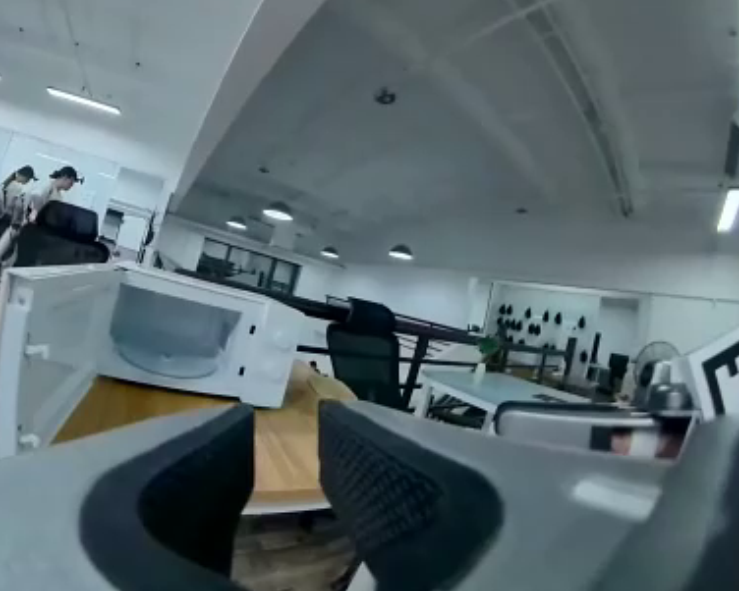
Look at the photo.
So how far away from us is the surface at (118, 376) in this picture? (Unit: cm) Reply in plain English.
Roughly 47.3 centimetres from the viewpoint.
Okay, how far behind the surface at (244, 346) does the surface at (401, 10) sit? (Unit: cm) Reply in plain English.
Around 110.5 centimetres deeper.
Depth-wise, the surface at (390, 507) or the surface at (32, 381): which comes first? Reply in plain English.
The surface at (390, 507) is closer to the camera.
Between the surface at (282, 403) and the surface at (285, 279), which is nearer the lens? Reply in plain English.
The surface at (282, 403), I think.
